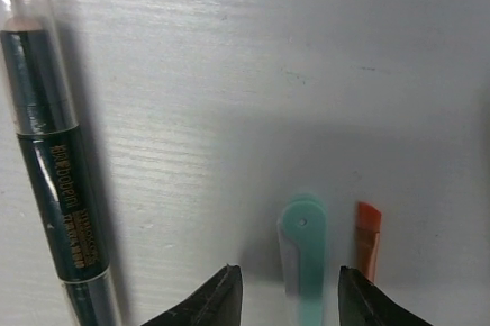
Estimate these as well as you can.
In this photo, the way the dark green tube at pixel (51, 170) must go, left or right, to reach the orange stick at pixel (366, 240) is right.
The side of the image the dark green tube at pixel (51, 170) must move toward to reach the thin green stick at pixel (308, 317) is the right.
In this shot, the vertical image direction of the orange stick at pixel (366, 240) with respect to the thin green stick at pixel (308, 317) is up.
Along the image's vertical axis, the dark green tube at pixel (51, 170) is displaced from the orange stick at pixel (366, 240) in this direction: up.
